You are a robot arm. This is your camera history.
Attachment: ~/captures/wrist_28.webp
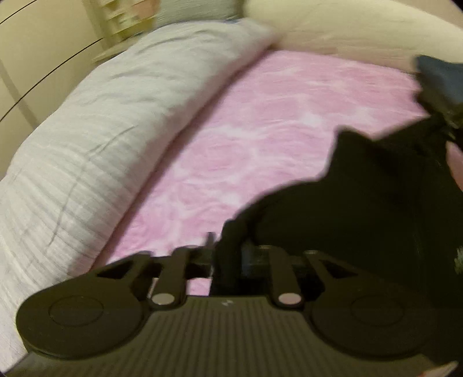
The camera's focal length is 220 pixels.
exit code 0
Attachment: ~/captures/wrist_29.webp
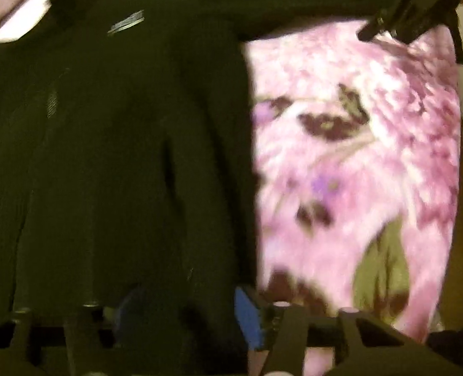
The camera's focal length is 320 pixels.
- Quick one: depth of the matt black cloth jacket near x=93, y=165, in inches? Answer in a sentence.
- The distance between the lens and the matt black cloth jacket near x=93, y=165 is 9.2 in.
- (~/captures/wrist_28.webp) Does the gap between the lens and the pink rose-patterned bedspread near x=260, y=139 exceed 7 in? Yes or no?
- Yes.
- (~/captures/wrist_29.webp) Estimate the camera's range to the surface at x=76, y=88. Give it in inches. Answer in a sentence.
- The surface at x=76, y=88 has a depth from the camera of 11.6 in.
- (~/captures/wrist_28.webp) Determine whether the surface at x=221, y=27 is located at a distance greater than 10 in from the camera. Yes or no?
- Yes.
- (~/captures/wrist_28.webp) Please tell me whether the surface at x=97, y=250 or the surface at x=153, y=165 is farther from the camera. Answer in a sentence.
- Of the surface at x=97, y=250 and the surface at x=153, y=165, the one with the larger depth is the surface at x=153, y=165.
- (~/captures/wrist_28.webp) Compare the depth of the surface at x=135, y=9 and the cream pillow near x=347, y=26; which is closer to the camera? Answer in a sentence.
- Looking at the surface at x=135, y=9 and the cream pillow near x=347, y=26, what sits nearer the lens is the cream pillow near x=347, y=26.
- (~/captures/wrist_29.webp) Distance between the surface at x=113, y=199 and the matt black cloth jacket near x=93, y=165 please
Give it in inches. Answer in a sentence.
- The segment joining the surface at x=113, y=199 and the matt black cloth jacket near x=93, y=165 has a length of 1.6 in.
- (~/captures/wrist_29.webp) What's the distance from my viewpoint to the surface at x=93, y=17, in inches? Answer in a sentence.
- The surface at x=93, y=17 has a depth from the camera of 14.9 in.
